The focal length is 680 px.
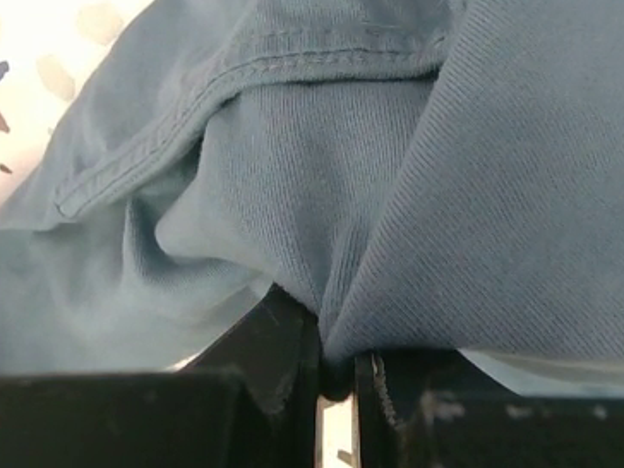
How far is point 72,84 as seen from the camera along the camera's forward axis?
0.243 m

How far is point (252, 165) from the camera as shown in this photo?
0.134m

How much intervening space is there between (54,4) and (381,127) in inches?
5.97

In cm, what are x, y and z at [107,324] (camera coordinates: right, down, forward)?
(-7.4, 3.3, 25.2)

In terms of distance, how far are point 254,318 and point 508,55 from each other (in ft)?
0.197

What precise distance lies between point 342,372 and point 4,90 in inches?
8.35

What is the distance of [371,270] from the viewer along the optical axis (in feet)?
0.334

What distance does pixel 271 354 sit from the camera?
87 millimetres

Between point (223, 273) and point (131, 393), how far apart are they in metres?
0.161

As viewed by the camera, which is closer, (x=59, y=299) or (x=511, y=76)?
(x=511, y=76)

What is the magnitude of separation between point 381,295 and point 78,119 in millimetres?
152

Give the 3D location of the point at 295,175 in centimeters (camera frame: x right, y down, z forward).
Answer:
(-0.3, -1.1, 13.0)

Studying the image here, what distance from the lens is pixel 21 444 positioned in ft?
0.110

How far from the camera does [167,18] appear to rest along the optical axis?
0.196m

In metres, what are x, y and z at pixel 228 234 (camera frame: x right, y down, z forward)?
(-0.017, 0.000, 0.138)

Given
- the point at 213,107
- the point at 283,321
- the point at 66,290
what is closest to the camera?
the point at 283,321

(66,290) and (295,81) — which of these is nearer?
(295,81)

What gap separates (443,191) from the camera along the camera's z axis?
0.106 metres

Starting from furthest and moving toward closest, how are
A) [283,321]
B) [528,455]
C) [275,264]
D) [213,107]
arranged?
[213,107], [275,264], [283,321], [528,455]

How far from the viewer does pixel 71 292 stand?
0.261m

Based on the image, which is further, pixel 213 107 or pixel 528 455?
pixel 213 107

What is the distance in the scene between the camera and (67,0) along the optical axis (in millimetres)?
225
